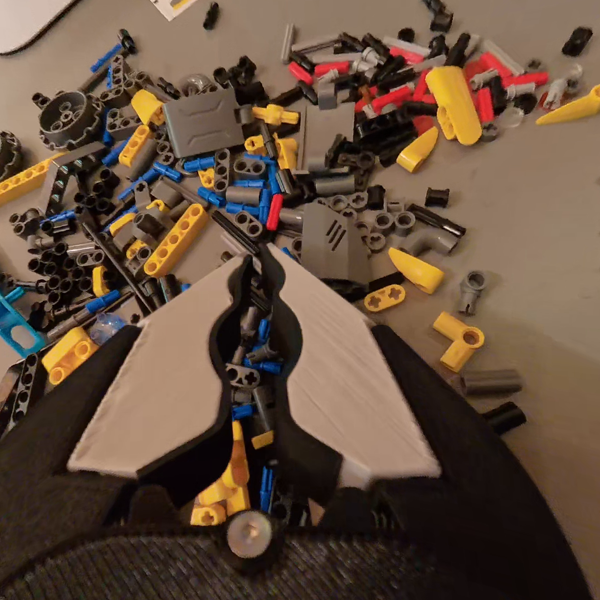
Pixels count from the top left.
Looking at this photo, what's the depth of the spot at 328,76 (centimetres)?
18.2 cm
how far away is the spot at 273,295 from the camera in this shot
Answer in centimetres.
11.8 cm
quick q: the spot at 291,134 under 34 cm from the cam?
yes
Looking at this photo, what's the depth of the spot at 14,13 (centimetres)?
24.4 cm
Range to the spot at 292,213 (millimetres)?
161 mm
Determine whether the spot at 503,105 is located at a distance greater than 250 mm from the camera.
no
